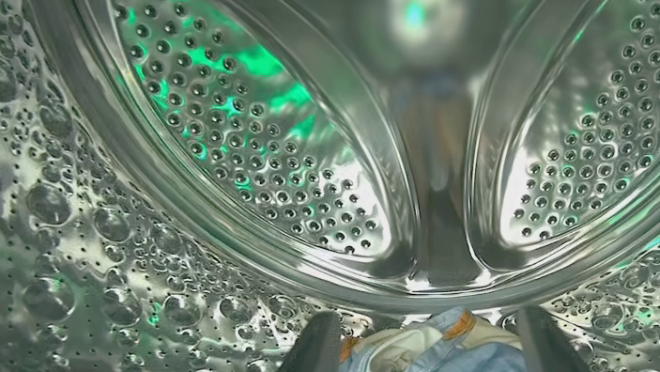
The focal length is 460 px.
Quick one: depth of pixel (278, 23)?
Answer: 35.8 cm.
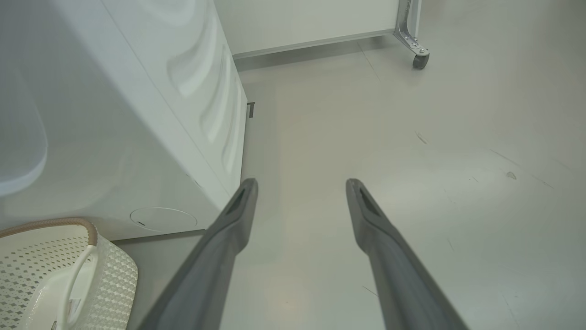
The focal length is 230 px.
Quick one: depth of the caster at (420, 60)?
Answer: 74.3 cm.
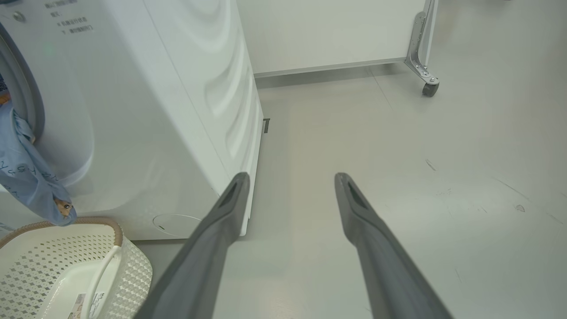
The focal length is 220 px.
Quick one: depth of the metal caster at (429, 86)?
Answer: 75.0 cm.
